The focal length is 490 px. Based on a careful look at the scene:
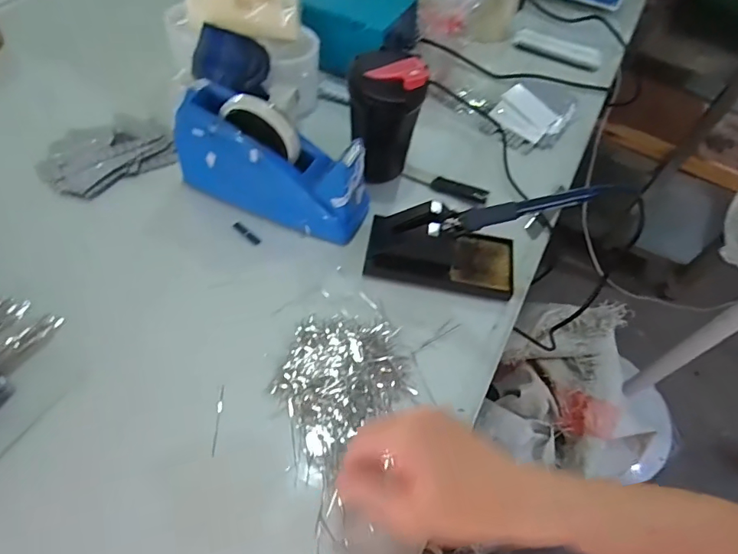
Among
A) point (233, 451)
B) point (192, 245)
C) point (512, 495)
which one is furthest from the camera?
point (192, 245)

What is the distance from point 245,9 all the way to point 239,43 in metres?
0.042

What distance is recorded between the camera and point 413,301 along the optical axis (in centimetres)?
50.7

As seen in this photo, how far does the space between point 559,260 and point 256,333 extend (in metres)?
1.266

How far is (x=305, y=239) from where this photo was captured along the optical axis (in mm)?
550

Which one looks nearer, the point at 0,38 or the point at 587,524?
the point at 587,524

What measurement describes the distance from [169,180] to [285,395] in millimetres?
308

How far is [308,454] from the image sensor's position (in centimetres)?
41.7

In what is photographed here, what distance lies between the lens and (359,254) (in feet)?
1.772

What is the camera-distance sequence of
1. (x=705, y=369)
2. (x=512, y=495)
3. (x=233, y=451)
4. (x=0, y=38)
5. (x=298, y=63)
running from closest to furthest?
(x=512, y=495) → (x=233, y=451) → (x=298, y=63) → (x=0, y=38) → (x=705, y=369)

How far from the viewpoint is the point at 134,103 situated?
63.7 cm

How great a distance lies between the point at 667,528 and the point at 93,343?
48.5 cm

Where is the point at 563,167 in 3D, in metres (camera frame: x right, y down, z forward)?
(0.261, -0.148, 0.659)

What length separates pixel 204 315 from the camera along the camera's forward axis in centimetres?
48.3

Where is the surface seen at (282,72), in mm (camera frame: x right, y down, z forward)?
(-104, -247, 590)

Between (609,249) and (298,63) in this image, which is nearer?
(298,63)

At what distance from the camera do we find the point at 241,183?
0.529m

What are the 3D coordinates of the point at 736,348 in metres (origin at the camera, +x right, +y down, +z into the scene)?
(1.084, 0.211, 1.442)

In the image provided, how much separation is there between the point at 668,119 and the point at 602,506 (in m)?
1.177

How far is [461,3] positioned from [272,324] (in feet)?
1.655

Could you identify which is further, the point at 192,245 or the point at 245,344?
the point at 192,245

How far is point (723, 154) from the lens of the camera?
49.18 inches

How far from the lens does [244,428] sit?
16.93 inches
